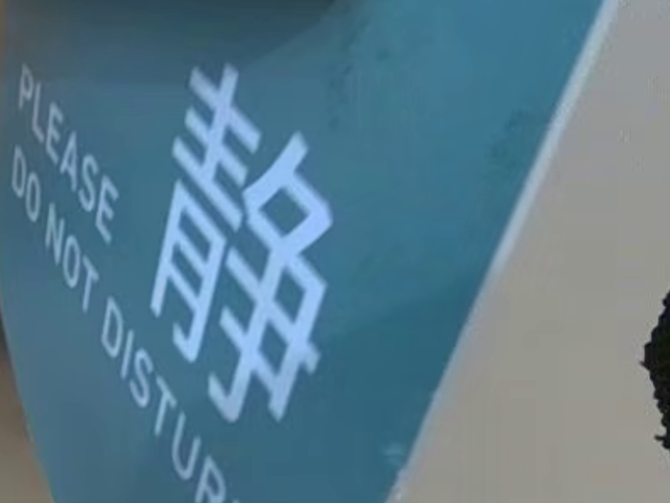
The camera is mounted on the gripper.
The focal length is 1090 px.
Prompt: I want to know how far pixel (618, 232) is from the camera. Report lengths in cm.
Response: It's about 44.3 centimetres away.

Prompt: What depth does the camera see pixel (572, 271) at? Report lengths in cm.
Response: Estimated at 46.7 centimetres.

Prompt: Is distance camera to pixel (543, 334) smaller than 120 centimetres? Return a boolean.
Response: true

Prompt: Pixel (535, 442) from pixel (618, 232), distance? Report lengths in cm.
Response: It's about 12.7 centimetres.

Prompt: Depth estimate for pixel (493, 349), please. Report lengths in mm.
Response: Around 520 millimetres.

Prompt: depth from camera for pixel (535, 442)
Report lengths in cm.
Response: I'd estimate 52.5 centimetres.

